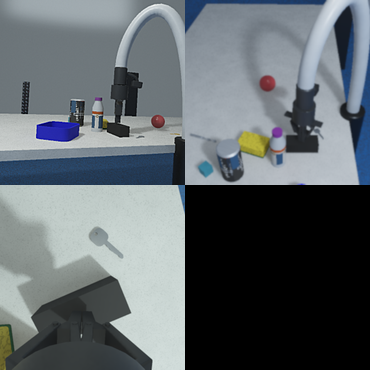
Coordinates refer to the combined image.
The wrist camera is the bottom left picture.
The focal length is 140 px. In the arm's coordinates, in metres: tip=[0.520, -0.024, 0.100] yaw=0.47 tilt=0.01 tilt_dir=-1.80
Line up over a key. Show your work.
Key: pixel (103, 240)
Where the gripper would land: (82, 317)
Error right in the image ≈ 0.023 m
Error up in the image ≈ 0.087 m
Image right, in the arm's axes = (cos(yaw), sin(yaw)) = (cos(0.47), sin(0.47)) = (0.892, 0.453)
Image up, in the arm's axes = (-sin(yaw), cos(yaw)) = (-0.453, 0.892)
Move = error right × image right + error up × image up = 0.023 × (0.892, 0.453) + 0.087 × (-0.453, 0.892) = (-0.019, 0.088) m
New position = tip + move = (0.520, -0.024) + (-0.019, 0.088) = (0.501, 0.064) m
Length of the move = √((-0.019)² + 0.088²) = 0.090 m
Lined up before the move (within 0.02 m)? 0.090 ≥ 0.02, so no
